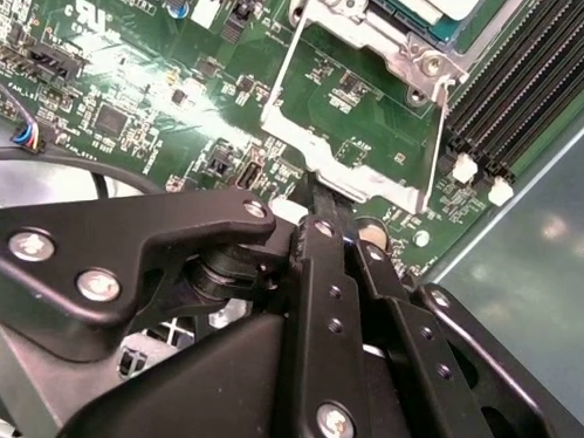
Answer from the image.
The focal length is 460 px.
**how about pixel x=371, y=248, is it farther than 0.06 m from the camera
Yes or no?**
Yes

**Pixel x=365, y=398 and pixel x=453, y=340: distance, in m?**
0.048 m

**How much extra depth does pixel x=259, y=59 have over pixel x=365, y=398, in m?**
0.108 m

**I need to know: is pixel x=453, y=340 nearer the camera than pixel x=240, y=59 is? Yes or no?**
Yes

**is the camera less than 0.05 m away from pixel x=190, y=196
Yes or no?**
No

